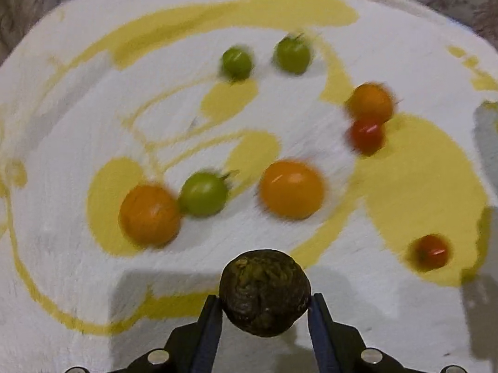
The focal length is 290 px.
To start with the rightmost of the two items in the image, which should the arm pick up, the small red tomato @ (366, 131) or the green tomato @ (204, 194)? The small red tomato.
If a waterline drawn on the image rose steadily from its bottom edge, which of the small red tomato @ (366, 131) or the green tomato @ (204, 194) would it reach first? The green tomato.
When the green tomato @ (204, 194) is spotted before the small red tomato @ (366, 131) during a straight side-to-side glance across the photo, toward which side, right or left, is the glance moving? Right.
